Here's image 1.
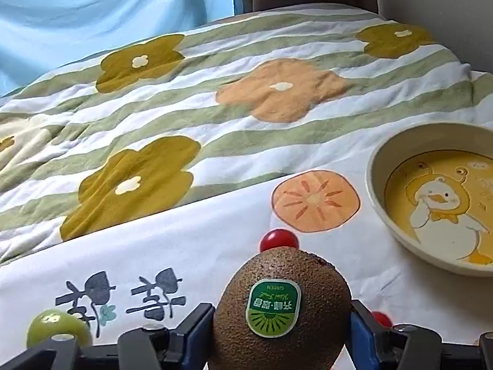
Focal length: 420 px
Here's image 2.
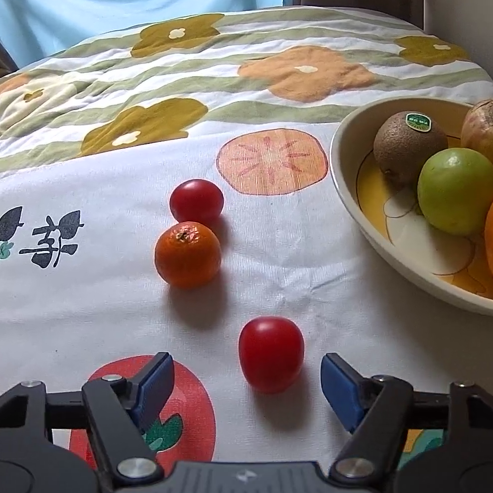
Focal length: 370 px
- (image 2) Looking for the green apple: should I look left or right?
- right
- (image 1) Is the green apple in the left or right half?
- left
